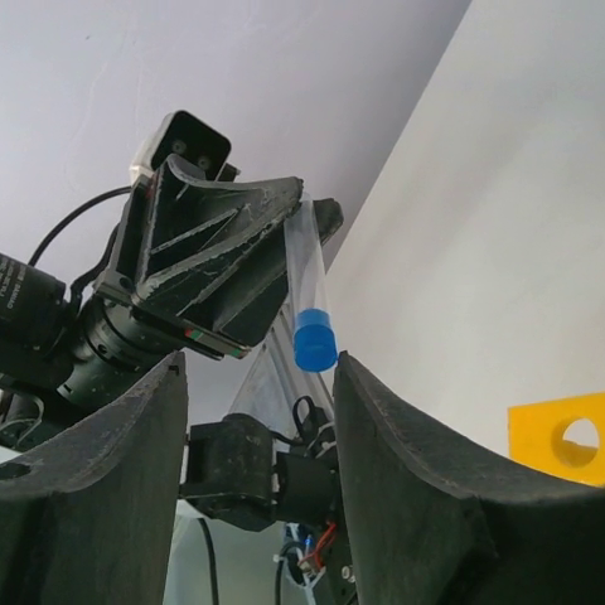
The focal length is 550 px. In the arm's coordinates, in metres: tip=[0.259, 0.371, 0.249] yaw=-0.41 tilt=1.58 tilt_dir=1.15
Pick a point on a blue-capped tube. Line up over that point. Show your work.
Blue-capped tube: pixel (315, 339)
Spot straight below the gripper: (306, 376)
Error right in the image: about 0.006 m
Error up in the image: about 0.008 m
Image right, in the arm's axes = (cos(yaw), sin(yaw)) = (cos(-0.41), sin(-0.41)) = (0.917, -0.399)
Image up, in the arm's axes = (-sin(yaw), cos(yaw)) = (0.399, 0.917)
Move = error right * image right + error up * image up = 0.006 * (0.917, -0.399) + 0.008 * (0.399, 0.917) = (0.009, 0.005) m
Goal = tip + move = (0.259, 0.371) + (0.009, 0.005) = (0.268, 0.376) m
Distance to move = sqrt(0.009^2 + 0.005^2) = 0.010 m
Lined up already (within 0.02 m)? 0.010 < 0.02, so yes
